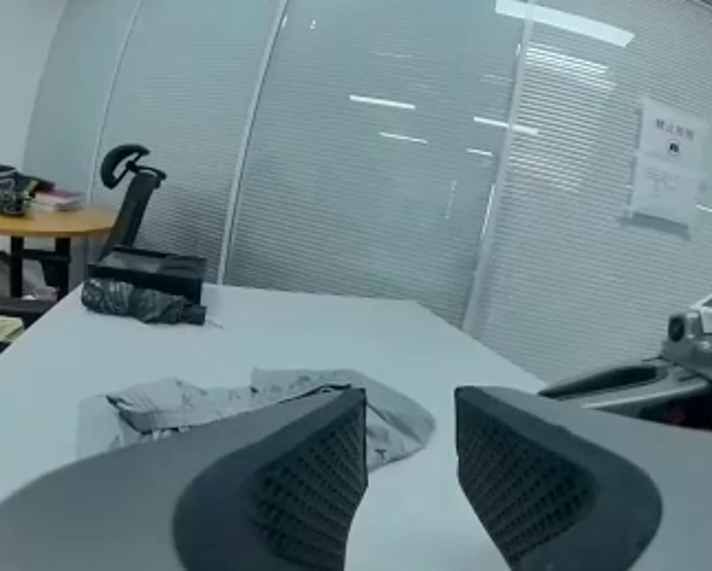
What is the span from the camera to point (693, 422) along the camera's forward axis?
0.472 feet

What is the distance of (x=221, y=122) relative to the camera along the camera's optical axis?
4.565 ft

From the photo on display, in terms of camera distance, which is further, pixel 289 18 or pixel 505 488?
pixel 289 18

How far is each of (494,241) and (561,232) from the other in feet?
0.85

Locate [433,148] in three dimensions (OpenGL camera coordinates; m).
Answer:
(0.287, 0.518, -1.167)

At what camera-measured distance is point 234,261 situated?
1.50 m

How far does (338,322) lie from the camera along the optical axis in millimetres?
872

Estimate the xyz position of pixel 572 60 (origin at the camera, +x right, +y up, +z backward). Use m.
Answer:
(0.829, 0.861, -0.940)

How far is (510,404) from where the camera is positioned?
0.09m

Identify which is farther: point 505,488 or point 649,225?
point 649,225

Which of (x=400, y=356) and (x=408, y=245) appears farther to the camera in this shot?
(x=408, y=245)

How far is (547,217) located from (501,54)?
2.217 feet

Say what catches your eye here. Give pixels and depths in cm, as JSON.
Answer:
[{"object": "pants", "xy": [259, 397], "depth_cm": 46.5}]

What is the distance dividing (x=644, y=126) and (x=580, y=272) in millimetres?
649

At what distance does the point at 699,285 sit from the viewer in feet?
3.15

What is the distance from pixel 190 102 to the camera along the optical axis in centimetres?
142.1

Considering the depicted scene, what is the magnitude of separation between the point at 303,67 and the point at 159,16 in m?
1.06

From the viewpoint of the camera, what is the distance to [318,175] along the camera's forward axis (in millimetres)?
1312
